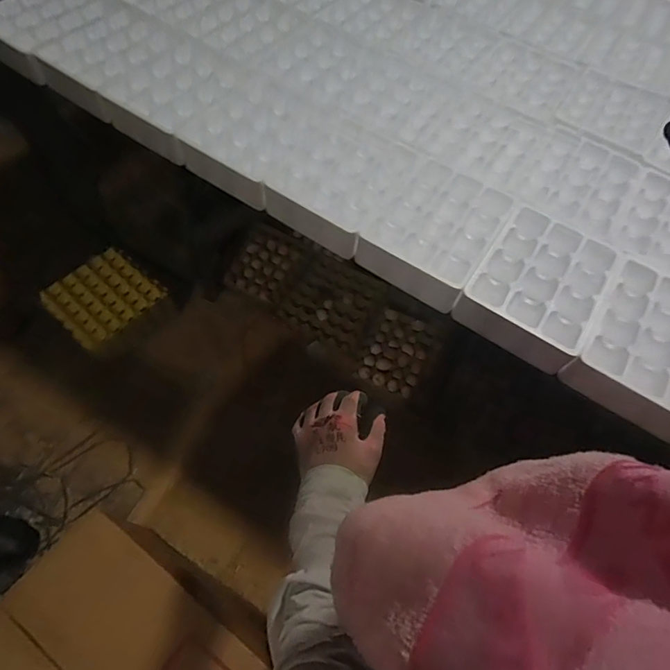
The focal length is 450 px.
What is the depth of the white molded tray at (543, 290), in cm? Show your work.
Edge pixels: (575, 231), (505, 349)
True size ≈ 22.1 cm
Apparent size = √((575 - 505)² + (349 - 231)²) = 137 px
Distance from the camera = focal length · true size / apparent size = 450 · 22.1 / 137 = 72.6 cm
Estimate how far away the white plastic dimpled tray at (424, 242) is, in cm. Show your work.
Edge pixels: (485, 168), (409, 294)
True size ≈ 25.5 cm
Apparent size = √((485 - 409)² + (294 - 168)²) = 147 px
Distance from the camera = focal length · true size / apparent size = 450 · 25.5 / 147 = 78.1 cm
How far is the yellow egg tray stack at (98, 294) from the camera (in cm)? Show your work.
Edge pixels: (73, 338), (158, 281)
True size ≈ 33.3 cm
Apparent size = √((158 - 73)² + (338 - 281)²) = 102 px
Distance from the camera = focal length · true size / apparent size = 450 · 33.3 / 102 = 146.9 cm
